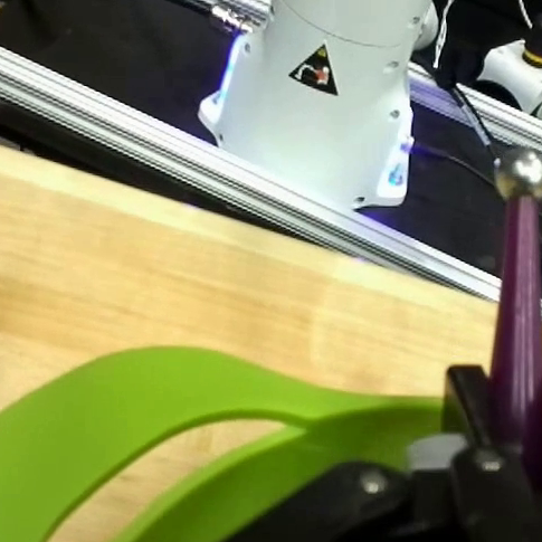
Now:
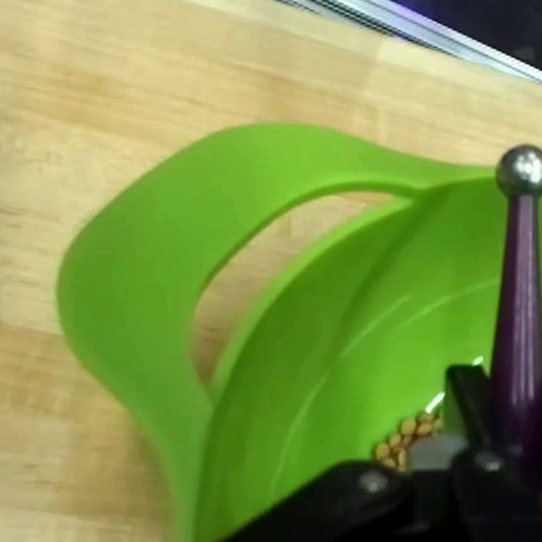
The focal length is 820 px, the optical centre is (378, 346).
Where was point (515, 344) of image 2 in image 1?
moved
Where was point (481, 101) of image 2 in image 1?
[421, 314]
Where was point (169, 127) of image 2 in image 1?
[97, 336]
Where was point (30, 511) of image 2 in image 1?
out of view
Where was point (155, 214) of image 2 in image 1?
[22, 441]
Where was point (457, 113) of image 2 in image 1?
[396, 326]
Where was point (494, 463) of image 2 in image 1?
on the gripper
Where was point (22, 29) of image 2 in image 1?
out of view
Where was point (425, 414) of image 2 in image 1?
out of view
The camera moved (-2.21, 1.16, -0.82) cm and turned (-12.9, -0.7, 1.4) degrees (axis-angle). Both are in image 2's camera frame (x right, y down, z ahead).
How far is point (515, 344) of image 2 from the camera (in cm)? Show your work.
Match in image 1: it moved, so can't triangulate
Depth: about 16.0 cm
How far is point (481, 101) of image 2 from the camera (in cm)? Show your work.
Match in image 1: (421, 314)
Lens distortion: small
With the camera's turn undone = (421, 314) rotated by (12.9, 0.7, -1.4) degrees = (430, 123)
Shift in x = 430 - 481 = -51 px
Pixels from centre = 430 - 378 = 52 px
Depth = (focal length * move right - pixels from centre * move ahead) / shift = (820 * (-2.21) - 52 * (-0.82)) / (-51) = (-1812.2 - (-42.64)) / (-51) = -1769.56 / (-51) = 34.7 cm
